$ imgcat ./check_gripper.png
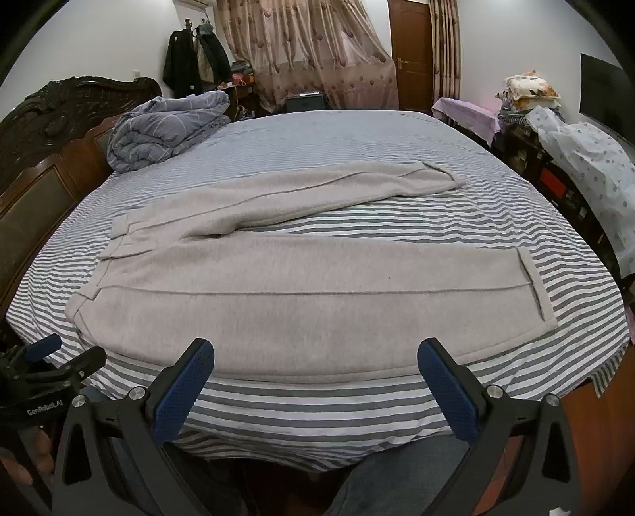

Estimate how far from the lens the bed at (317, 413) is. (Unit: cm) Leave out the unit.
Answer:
20.5
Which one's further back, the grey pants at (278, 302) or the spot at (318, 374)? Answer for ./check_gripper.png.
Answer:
grey pants at (278, 302)
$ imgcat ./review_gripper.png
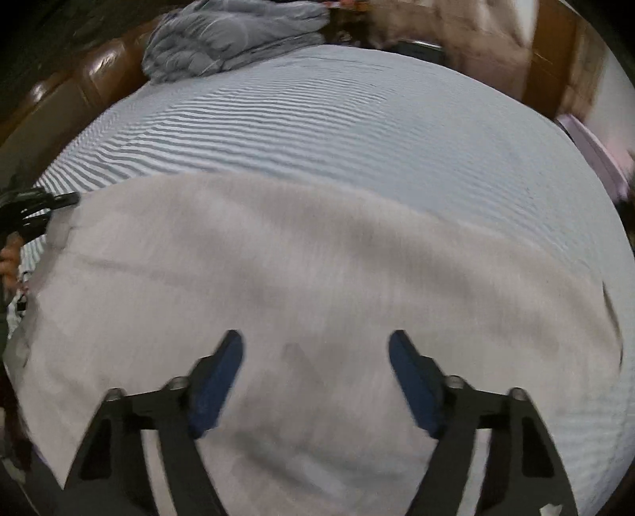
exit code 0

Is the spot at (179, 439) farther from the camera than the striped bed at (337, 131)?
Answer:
No.
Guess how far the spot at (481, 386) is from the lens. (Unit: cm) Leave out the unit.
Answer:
12.9
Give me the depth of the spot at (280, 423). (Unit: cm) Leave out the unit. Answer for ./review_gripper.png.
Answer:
13.0
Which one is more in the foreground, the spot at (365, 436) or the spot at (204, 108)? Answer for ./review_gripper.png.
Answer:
spot at (365, 436)
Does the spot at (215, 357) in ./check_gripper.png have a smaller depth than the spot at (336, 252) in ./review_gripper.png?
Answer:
No.
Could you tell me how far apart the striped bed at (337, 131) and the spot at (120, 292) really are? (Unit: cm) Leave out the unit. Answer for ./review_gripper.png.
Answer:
30.9
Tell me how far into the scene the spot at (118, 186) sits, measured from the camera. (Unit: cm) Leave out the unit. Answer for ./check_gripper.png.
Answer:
75.1
